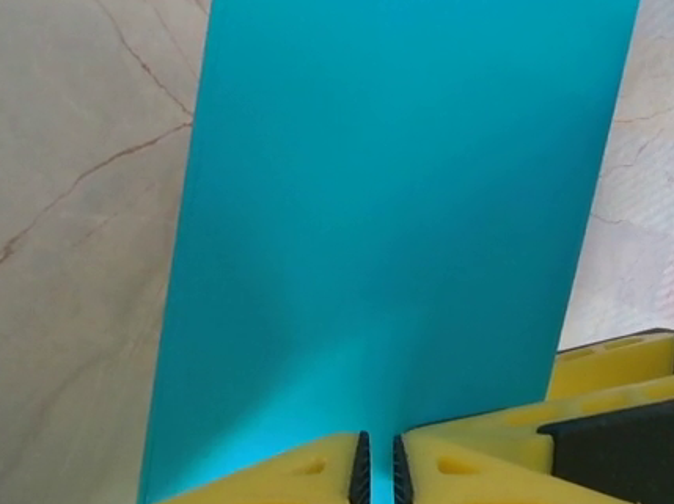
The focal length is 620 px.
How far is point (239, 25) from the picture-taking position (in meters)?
0.08

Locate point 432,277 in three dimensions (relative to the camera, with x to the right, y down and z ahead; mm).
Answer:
(18, 5, 114)

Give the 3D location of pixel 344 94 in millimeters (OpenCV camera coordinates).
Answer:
(1, -24, 94)

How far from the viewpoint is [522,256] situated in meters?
0.12

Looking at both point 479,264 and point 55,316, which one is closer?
point 55,316

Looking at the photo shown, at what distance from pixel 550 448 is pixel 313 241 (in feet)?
0.16

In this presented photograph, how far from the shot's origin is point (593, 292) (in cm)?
21.4

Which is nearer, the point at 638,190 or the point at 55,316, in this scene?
the point at 55,316

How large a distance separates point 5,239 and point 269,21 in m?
0.04

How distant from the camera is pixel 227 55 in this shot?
8.1 centimetres

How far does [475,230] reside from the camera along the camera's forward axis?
0.380 feet

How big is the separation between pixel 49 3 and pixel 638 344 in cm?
14.1

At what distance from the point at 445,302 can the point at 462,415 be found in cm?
2.6

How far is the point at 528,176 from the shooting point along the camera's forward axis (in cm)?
11.7

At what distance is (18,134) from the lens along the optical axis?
6.6 centimetres

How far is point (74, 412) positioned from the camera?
8.0cm

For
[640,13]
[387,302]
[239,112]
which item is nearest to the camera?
[239,112]

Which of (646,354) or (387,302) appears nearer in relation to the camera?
(387,302)

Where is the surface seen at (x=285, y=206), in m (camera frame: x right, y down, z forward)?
(-0.008, -0.007, 0.093)

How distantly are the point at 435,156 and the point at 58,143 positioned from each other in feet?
0.20

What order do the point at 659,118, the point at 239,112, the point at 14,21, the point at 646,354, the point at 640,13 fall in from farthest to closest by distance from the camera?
1. the point at 659,118
2. the point at 640,13
3. the point at 646,354
4. the point at 239,112
5. the point at 14,21

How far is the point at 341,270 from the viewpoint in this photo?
0.337ft
